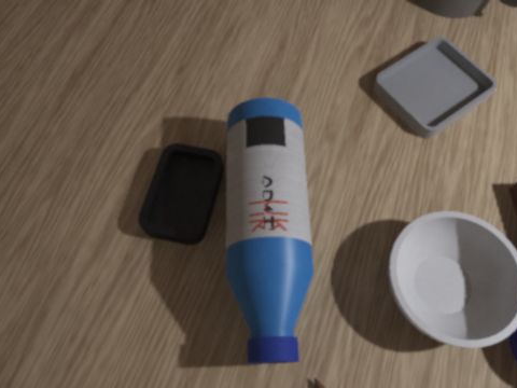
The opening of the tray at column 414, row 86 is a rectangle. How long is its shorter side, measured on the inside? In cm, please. 6.2
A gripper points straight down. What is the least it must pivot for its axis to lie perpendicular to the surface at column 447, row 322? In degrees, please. 36
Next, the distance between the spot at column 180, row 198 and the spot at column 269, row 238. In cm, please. 9.5
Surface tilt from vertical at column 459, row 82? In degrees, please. 90
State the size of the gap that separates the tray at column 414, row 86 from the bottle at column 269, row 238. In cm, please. 8.1
